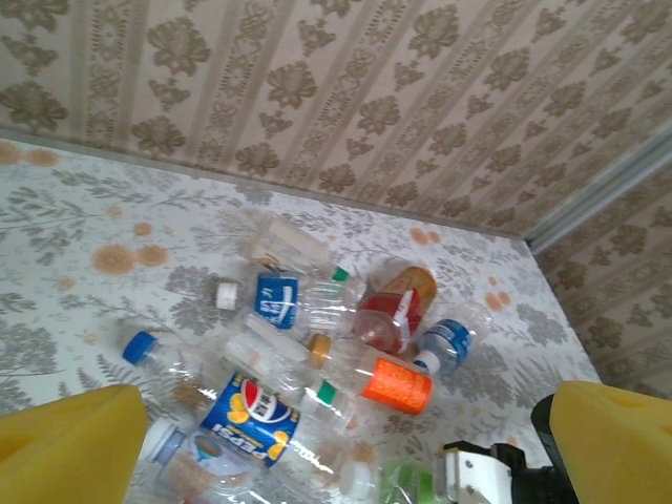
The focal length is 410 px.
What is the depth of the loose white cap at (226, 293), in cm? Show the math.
True size ≈ 3.1 cm
Opposite edges: (226, 282), (226, 310)
Size in pixels = 310 - 282 = 28 px
Depth = focal length · true size / size in pixels = 410 · 3.1 / 28 = 45.4 cm
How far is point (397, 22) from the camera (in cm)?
49.5
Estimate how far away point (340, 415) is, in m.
0.425
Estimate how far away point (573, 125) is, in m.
0.709
